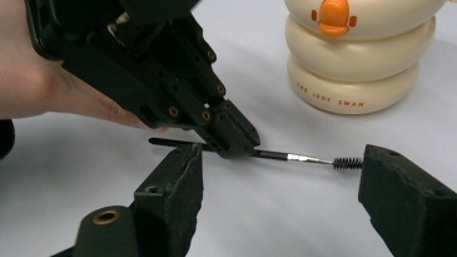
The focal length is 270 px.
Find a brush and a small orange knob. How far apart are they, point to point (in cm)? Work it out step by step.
Brush: pixel (342, 163), depth ≈ 18.4 cm
Small orange knob: pixel (333, 26), depth ≈ 15.2 cm
Offset across the image ≈ 8.1 cm
Depth offset = 18.4 - 15.2 = 3.2 cm
Distance = √(offset across the image² + depth offset²) = √(8.1² + 3.2²) = 8.7 cm
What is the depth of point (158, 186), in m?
0.071
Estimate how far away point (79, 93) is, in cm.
14.2
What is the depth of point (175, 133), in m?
0.231
